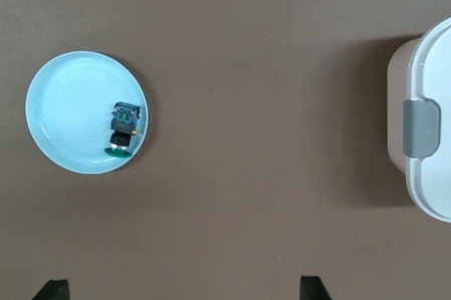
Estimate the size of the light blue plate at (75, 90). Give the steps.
Real size ~ 18.6 cm
Edges: (27, 92), (145, 132)
Size in the image = sqrt((145 - 27)**2 + (132 - 92)**2) = 125 px
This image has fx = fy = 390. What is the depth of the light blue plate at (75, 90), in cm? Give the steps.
Depth = focal length * real size / size in the image = 390 * 18.6 / 125 = 58.0 cm
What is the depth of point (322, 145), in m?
0.59
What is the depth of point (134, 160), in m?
0.60
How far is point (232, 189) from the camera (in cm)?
60.7
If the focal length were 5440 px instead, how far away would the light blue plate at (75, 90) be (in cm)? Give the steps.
Depth = focal length * real size / size in the image = 5440 * 18.6 / 125 = 809.5 cm
